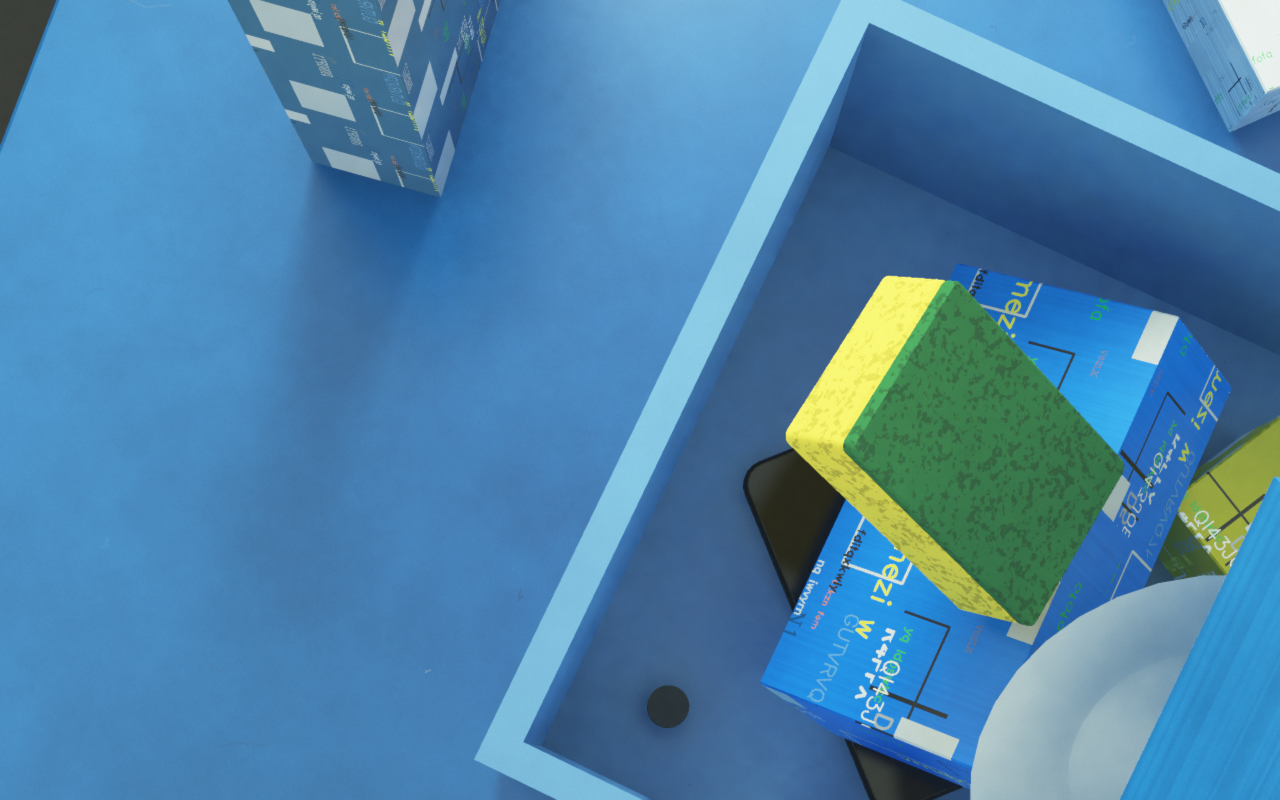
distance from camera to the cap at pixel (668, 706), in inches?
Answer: That's 37.0 inches.
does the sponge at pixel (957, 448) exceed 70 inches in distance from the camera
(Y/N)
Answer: N
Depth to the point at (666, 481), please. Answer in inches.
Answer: It's 37.4 inches away.
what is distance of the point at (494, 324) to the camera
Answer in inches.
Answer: Somewhere near 38.6 inches.
